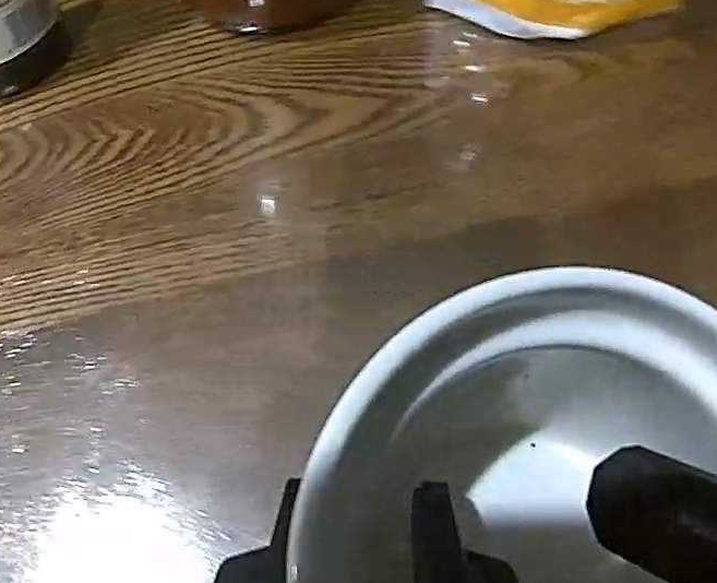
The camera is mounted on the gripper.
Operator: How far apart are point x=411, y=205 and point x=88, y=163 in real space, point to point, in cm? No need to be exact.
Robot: 10 cm.
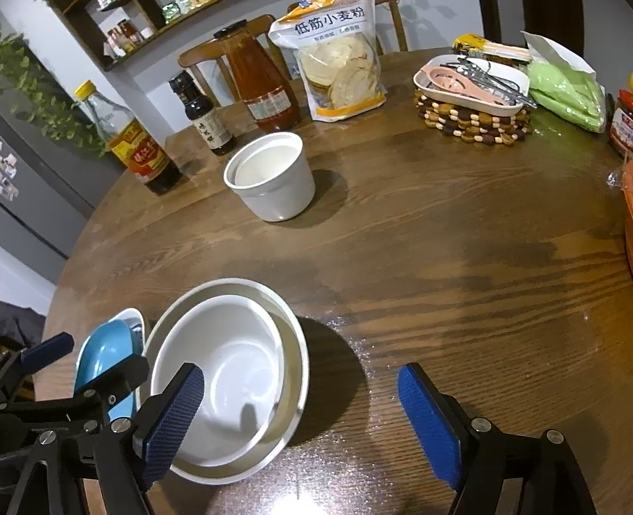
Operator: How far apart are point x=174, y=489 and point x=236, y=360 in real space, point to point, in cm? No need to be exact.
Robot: 14 cm.
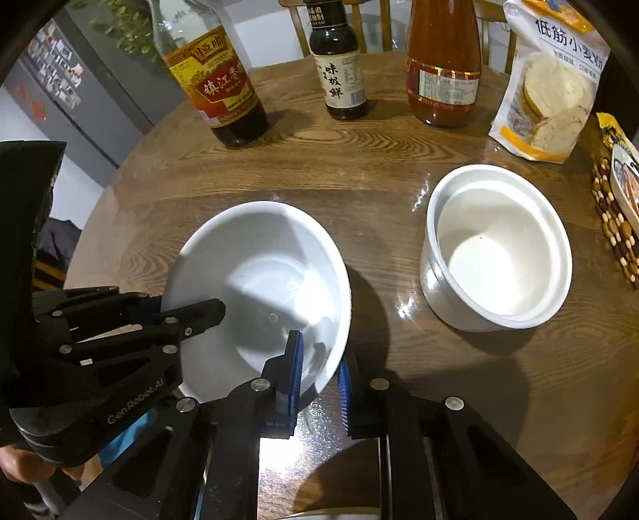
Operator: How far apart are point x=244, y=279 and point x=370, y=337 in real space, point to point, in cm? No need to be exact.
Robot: 9 cm.
